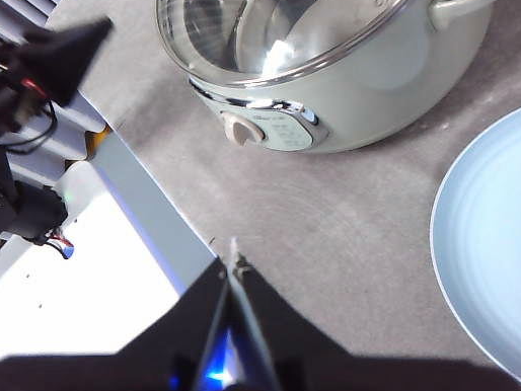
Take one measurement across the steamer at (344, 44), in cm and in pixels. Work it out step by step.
Actual size ≈ 23.6 cm
Edges: (163, 44), (480, 44)
Size in pixels = 480 - 163 = 317 px
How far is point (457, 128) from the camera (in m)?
0.357
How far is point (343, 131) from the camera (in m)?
0.341
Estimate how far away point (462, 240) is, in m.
0.320
